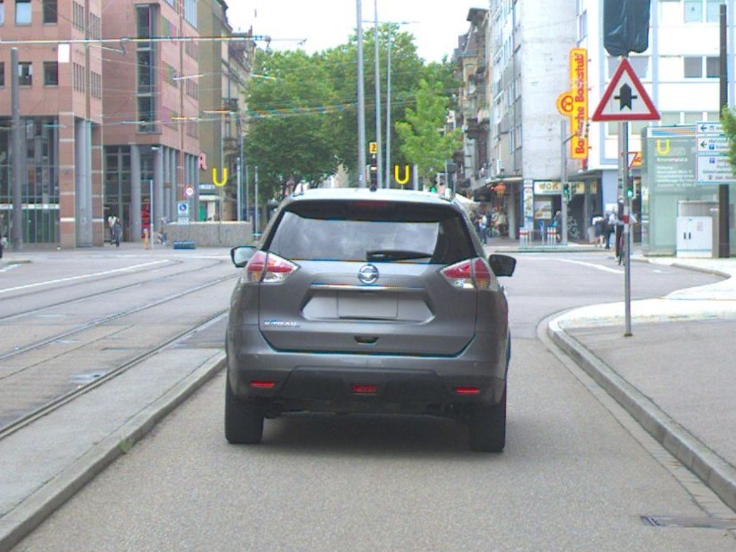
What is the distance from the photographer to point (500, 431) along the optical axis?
1832 cm

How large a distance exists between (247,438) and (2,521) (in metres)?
5.72

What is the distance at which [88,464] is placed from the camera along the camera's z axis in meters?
15.2

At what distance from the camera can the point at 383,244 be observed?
58.0ft

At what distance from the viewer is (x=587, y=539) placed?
13.2m

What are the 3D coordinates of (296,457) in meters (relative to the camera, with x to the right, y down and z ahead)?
(-0.42, 1.05, 16.94)

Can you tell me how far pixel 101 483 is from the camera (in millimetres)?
14897

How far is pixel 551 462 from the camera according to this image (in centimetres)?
1711

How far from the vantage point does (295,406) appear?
60.5ft

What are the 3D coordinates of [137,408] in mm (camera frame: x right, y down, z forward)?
(-1517, 865, 19265)

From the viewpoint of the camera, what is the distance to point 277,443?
1764cm

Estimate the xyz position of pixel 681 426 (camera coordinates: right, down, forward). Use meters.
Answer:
(2.20, 1.05, 20.45)

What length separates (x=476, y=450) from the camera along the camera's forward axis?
17927mm
